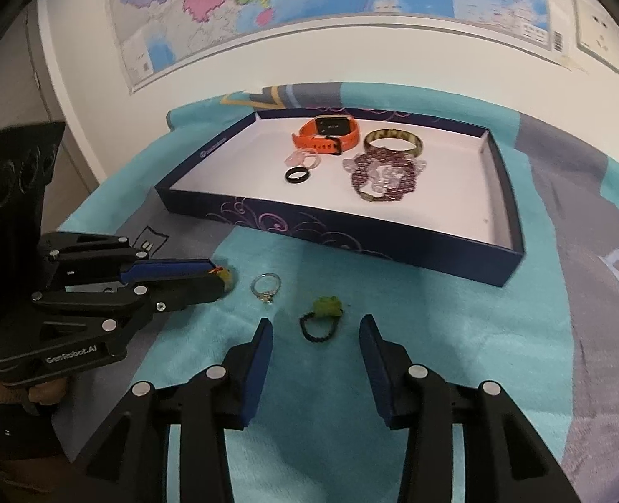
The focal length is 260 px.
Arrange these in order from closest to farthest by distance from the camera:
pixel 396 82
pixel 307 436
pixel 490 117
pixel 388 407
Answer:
pixel 388 407, pixel 307 436, pixel 490 117, pixel 396 82

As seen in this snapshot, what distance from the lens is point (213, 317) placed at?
144 mm

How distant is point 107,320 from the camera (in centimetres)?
8.0

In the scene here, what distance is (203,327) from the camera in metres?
0.140

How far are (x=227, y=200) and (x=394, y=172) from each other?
0.436ft

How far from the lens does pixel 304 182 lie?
218 millimetres

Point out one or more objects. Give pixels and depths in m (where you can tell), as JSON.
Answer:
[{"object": "silver ring", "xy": [266, 287]}, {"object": "green-flower ring", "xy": [322, 321]}, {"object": "dark blue tray", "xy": [346, 227], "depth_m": 0.144}]

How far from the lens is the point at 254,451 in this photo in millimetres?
90

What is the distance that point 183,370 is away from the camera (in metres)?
0.122

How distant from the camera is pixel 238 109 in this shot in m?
0.411

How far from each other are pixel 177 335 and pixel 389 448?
0.134m

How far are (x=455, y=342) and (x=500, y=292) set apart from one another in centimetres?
4.7

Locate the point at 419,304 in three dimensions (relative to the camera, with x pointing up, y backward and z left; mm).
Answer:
(-28, -128, -60)

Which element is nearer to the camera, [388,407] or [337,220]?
[388,407]

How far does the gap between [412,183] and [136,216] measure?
0.289 meters

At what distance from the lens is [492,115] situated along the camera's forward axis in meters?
0.233

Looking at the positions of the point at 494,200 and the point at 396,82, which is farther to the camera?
the point at 396,82

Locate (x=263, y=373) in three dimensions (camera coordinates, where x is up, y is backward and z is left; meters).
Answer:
(-0.048, -0.092, 0.019)
